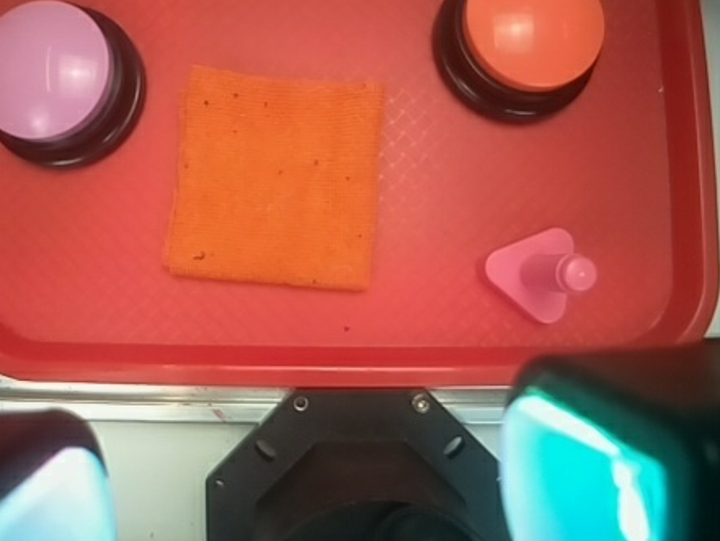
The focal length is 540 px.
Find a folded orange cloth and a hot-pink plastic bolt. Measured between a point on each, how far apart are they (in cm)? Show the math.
Folded orange cloth: pixel (278, 177), depth ≈ 27.0 cm
Hot-pink plastic bolt: pixel (544, 275), depth ≈ 26.6 cm
Offset across the image ≈ 14.1 cm
Depth offset = 27.0 - 26.6 = 0.4 cm
Total distance = √(offset across the image² + depth offset²) = √(14.1² + 0.4²) = 14.1 cm
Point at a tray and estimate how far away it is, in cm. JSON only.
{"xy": [307, 339], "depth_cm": 27.8}
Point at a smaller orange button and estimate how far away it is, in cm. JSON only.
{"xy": [529, 20], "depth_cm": 25.4}
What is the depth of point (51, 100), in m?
0.25
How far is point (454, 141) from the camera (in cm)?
28.5
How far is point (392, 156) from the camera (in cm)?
28.4
